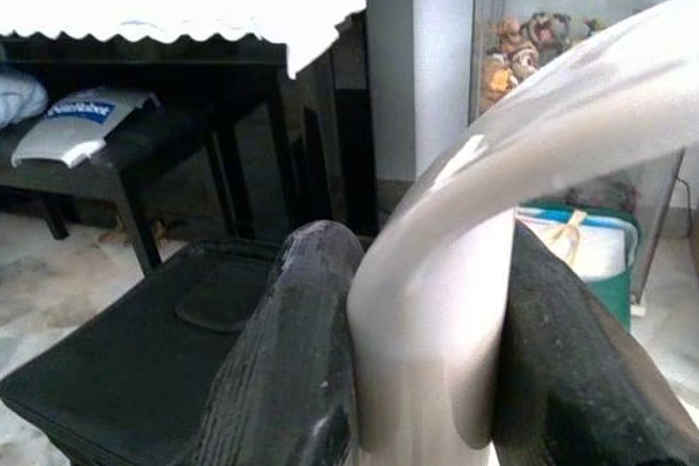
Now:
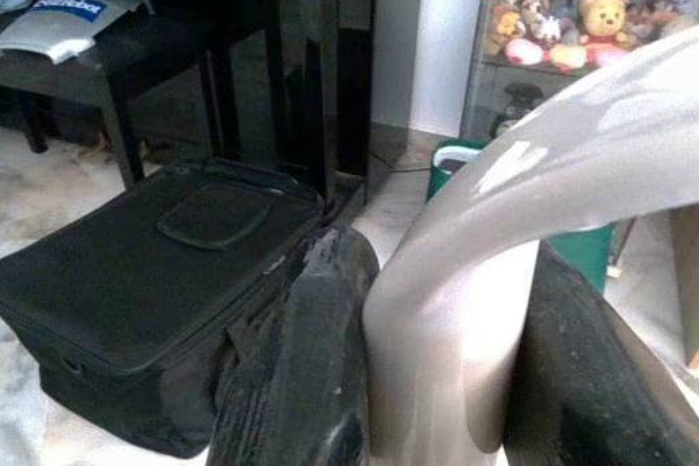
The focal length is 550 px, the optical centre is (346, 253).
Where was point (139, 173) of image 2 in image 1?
[155, 257]
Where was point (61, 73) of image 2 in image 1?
[75, 174]
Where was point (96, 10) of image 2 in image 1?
[105, 111]
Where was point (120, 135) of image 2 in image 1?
[135, 225]
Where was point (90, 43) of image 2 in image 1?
[101, 144]
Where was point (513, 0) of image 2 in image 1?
[503, 56]
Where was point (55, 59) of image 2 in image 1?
[70, 164]
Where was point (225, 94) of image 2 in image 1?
[233, 172]
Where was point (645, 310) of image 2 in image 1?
[676, 348]
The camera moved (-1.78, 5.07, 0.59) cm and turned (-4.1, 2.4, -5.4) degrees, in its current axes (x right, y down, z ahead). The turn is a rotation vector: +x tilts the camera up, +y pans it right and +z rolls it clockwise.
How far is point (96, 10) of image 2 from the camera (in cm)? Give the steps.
In image 1: (105, 111)
Lens distortion: small
With the camera's turn undone = (105, 111) rotated by (4.1, -2.4, 5.4) degrees = (88, 41)
Parallax in y = 41 - 10 = 31 px
Pixels from centre = 41 - 253 = -212 px
Depth = (focal length * move down - pixels from centre * move ahead) / parallax = (550 * 5.07 - (-212) * 0.59) / 31 = (2788.5 - (-125.08)) / 31 = 2913.58 / 31 = 94.0 cm
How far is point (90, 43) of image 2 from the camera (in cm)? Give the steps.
In image 1: (101, 144)
Lens distortion: small
With the camera's turn undone = (101, 144) rotated by (4.1, -2.4, 5.4) degrees = (82, 75)
Parallax in y = 75 - 43 = 32 px
Pixels from centre = 75 - 253 = -178 px
Depth = (focal length * move down - pixels from centre * move ahead) / parallax = (550 * 5.07 - (-178) * 0.59) / 32 = (2788.5 - (-105.02)) / 32 = 2893.52 / 32 = 90.4 cm
